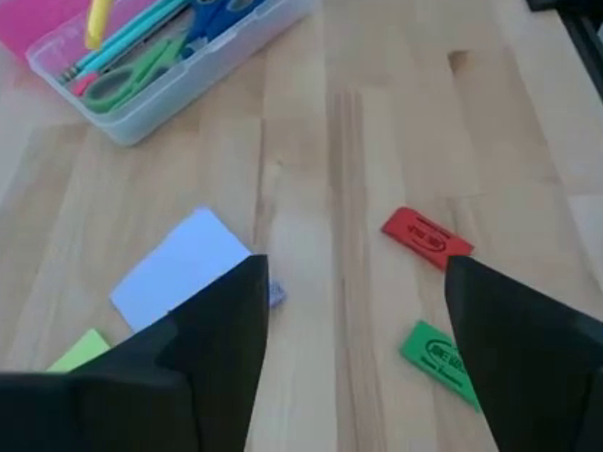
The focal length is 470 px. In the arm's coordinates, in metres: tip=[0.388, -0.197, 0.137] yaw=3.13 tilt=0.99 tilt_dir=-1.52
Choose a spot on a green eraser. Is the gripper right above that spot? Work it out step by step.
Green eraser: pixel (430, 350)
Where the gripper would land: (367, 411)
Error right in the picture ≈ 0.033 m
Error up in the picture ≈ 0.026 m
Picture right, in the arm's axes = (cos(yaw), sin(yaw)) = (cos(3.13), sin(3.13)) = (-1.000, 0.012)
Picture up, in the arm's axes = (-sin(yaw), cos(yaw)) = (-0.012, -1.000)
Move = error right · picture right + error up · picture up = 0.033 · (-1.000, 0.012) + 0.026 · (-0.012, -1.000) = (-0.033, -0.026) m
New position = tip + move = (0.388, -0.197) + (-0.033, -0.026) = (0.355, -0.223) m
Length of the move = √((-0.033)² + (-0.026)²) = 0.042 m
Lined up (within 0.02 m)? 0.042 ≥ 0.02, so no
